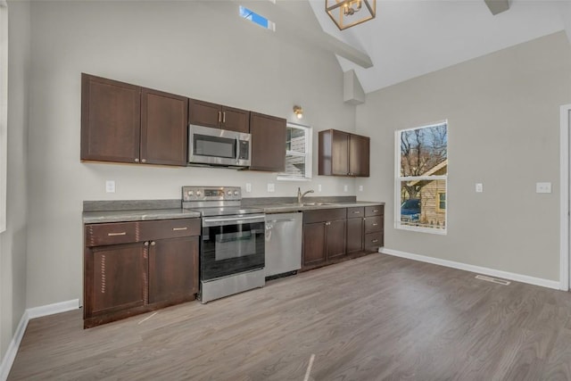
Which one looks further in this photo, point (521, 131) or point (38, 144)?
point (521, 131)

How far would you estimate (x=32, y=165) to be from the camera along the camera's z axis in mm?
2432

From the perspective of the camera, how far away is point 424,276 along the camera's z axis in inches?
144

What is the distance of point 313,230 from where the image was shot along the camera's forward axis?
3893 mm

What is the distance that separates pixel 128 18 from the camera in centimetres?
290

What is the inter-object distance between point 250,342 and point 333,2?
4524mm

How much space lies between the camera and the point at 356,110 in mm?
5496

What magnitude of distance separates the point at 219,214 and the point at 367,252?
295 cm

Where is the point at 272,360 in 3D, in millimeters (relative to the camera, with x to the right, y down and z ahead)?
(-89, 1162, 1871)

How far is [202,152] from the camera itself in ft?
10.1

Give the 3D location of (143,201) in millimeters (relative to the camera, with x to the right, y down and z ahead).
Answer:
(-1561, 117, 2994)

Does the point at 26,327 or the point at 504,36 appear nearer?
the point at 26,327

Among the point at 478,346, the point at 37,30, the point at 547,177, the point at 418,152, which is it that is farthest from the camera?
the point at 418,152

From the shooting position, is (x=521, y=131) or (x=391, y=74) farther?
(x=391, y=74)

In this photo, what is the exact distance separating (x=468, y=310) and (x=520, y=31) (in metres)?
3.47

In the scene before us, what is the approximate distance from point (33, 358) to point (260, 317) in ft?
5.33

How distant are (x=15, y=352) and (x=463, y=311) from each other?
364cm

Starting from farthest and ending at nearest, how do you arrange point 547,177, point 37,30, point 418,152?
point 418,152 → point 547,177 → point 37,30

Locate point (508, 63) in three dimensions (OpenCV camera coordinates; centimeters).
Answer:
(296, -168, 362)

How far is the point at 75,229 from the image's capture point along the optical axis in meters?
2.63

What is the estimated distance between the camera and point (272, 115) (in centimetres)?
413

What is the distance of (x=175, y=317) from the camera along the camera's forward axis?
246cm

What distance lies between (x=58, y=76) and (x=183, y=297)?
2.41 m
